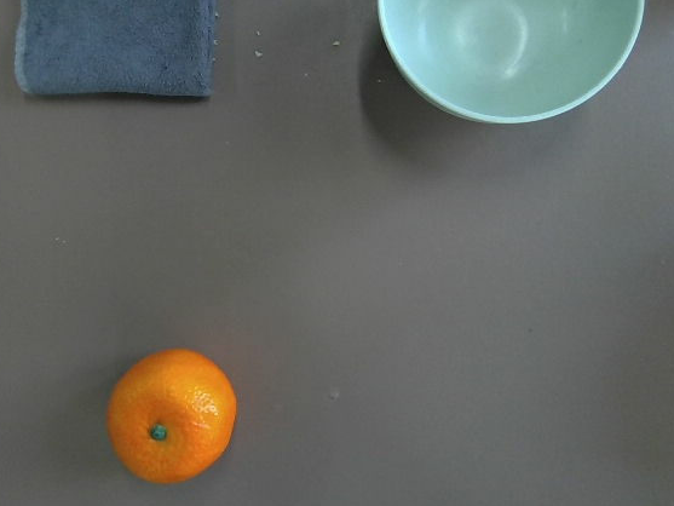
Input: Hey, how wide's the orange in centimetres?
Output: 7.2 centimeters.
